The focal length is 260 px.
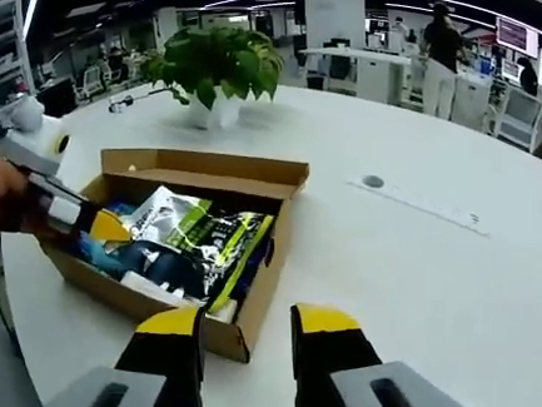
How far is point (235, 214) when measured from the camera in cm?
28.7

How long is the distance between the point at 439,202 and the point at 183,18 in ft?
21.58

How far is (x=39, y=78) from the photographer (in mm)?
3500

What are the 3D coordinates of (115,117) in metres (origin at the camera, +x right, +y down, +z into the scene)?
(-0.651, -0.364, 0.934)

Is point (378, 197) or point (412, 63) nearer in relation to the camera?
point (378, 197)

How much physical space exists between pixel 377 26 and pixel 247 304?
617.5 cm

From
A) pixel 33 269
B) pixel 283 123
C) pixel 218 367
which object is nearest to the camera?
pixel 218 367

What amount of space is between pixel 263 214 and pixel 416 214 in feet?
0.89

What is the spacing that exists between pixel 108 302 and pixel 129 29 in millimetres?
6545

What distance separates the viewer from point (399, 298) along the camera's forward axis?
10.73 inches

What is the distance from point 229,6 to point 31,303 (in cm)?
652.7

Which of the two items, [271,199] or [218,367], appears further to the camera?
[271,199]

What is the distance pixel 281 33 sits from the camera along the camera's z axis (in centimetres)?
498.2

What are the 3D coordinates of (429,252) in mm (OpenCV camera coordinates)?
(228, 71, 324)

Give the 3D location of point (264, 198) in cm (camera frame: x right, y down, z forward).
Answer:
(-0.7, -0.6, 29.0)

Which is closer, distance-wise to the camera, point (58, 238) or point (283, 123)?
point (58, 238)

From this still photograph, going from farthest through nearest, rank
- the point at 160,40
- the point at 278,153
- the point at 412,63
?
the point at 160,40
the point at 412,63
the point at 278,153

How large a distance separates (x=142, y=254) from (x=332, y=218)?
27.0 cm

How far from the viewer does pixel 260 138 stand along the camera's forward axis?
25.14 inches

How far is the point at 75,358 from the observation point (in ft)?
0.65

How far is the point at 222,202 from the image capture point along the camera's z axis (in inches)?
12.01

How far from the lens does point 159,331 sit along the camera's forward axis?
8.0 cm

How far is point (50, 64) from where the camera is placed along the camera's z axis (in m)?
3.60
